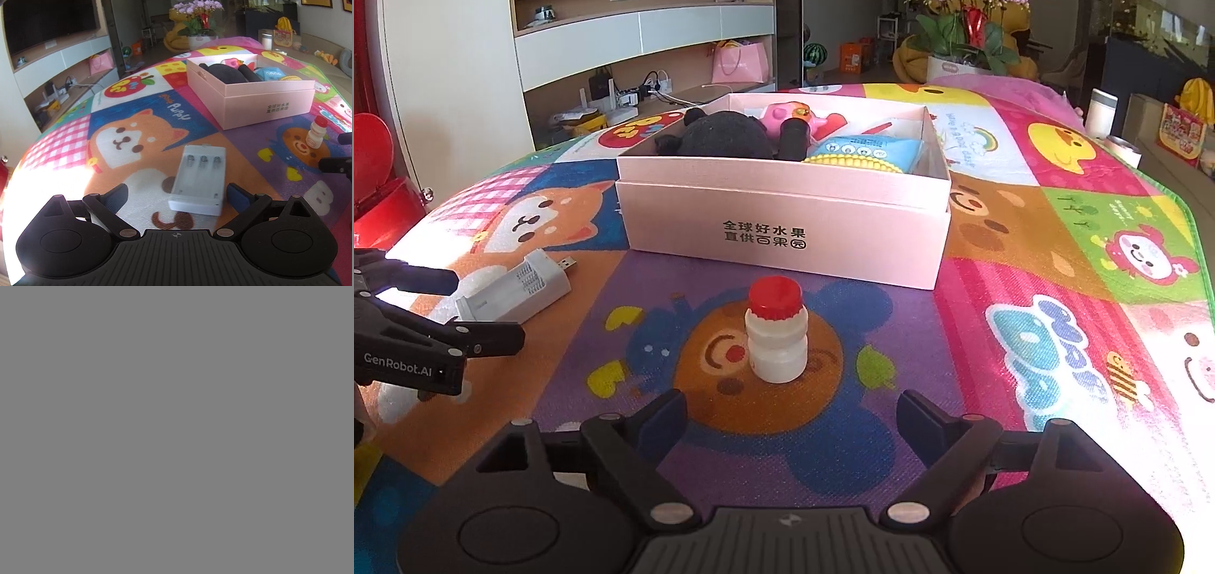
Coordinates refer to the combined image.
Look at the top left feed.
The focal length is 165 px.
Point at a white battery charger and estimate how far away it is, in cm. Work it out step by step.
Pixel: (200, 180)
Edge pixels: (176, 175), (224, 182)
Apparent size = sqrt((224 - 176)^2 + (182 - 175)^2) = 49 px
Actual size ≈ 4.9 cm
Depth = focal length * actual size / apparent size = 165 * 4.9 / 49 = 16.5 cm
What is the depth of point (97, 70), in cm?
188.9
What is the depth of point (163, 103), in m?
0.315
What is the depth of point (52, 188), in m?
0.181
